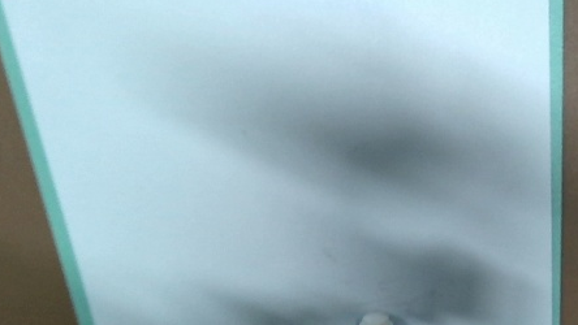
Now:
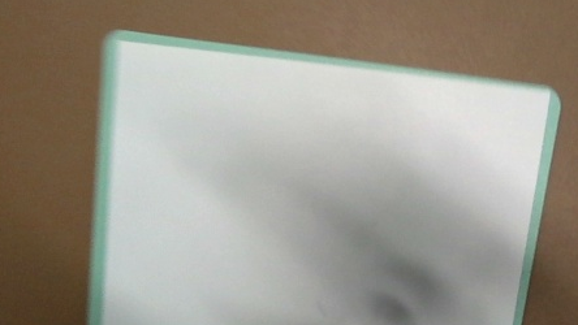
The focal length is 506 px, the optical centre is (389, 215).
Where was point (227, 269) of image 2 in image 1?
[211, 236]
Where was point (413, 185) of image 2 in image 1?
[401, 86]
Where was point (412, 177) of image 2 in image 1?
[397, 77]
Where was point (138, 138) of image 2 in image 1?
[64, 107]
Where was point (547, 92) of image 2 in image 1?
out of view
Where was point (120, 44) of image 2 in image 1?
out of view
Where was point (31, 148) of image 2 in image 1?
out of view
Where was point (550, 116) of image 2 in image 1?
out of view
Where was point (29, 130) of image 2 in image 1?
out of view
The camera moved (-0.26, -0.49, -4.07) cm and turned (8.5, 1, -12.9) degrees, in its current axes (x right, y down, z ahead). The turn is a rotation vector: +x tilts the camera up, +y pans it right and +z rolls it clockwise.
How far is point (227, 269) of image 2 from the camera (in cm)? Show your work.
Match in image 1: (211, 236)
Lens distortion: small
Corrected for the turn = (211, 236) rotated by (-8.5, -1, 12.9) degrees = (190, 270)
Shift in x = 190 - 227 = -37 px
Pixels from centre = 190 - 389 = -199 px
Depth = (focal length · move right - pixels from centre · move ahead) / shift = (506 · (-0.26) - (-199) · (-4.07)) / (-37) = (-131.56 - 809.93) / (-37) = -941.49 / (-37) = 25.4 cm
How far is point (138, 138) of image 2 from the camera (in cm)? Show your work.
Match in image 1: (64, 107)
Lens distortion: small
Corrected for the turn = (64, 107) rotated by (-8.5, -1, 12.9) degrees = (85, 113)
Shift in x = 85 - 138 = -53 px
Pixels from centre = 85 - 389 = -304 px
Depth = (focal length · move right - pixels from centre · move ahead) / shift = (506 · (-0.26) - (-304) · (-4.07)) / (-53) = (-131.56 - 1237.28) / (-53) = -1368.84 / (-53) = 25.8 cm
